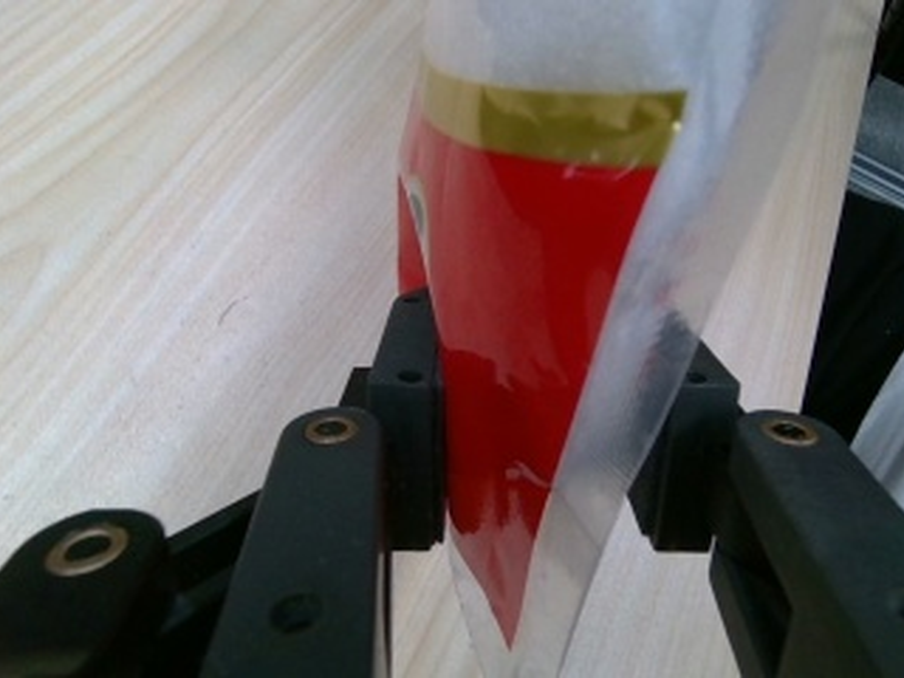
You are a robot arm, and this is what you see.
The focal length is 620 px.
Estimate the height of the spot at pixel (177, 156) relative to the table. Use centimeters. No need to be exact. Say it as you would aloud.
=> zero centimetres
